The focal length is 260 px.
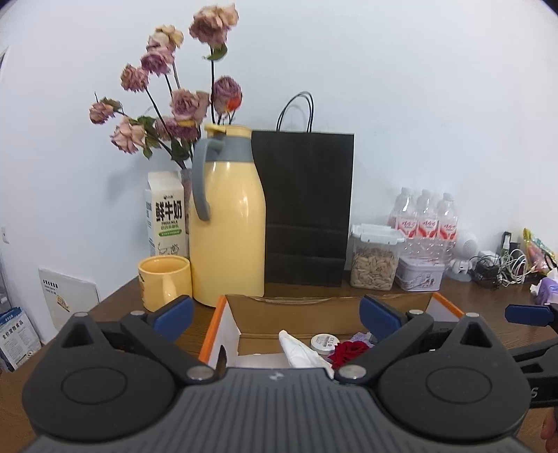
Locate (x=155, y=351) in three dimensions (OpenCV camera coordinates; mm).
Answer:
(-37, 36, 67)

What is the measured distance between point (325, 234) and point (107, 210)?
26.22 inches

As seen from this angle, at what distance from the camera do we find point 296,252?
0.554 m

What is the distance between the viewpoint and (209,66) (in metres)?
0.584

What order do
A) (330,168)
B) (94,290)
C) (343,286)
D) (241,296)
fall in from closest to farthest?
1. (241,296)
2. (330,168)
3. (343,286)
4. (94,290)

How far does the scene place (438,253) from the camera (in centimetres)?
57.7

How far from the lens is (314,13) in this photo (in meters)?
0.520

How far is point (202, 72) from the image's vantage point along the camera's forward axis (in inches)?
23.20

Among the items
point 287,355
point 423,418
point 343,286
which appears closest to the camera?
point 423,418

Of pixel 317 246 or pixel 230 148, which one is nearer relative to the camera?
pixel 230 148

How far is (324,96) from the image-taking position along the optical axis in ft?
1.900

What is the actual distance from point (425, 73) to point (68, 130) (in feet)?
3.831

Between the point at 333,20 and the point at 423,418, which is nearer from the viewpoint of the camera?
the point at 423,418

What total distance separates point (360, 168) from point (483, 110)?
1.519ft

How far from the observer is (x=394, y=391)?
1.91 inches

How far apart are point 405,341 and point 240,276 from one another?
0.379 metres

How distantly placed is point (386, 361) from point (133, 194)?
78.7 centimetres

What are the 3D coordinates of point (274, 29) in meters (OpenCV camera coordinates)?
(-0.007, -0.551, 0.544)

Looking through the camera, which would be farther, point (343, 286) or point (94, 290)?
point (94, 290)

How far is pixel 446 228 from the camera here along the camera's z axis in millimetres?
567

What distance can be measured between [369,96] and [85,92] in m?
0.917

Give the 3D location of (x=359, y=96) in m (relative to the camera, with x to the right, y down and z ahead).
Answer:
(0.207, -0.344, 0.570)

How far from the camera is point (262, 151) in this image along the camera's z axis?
53.2 cm
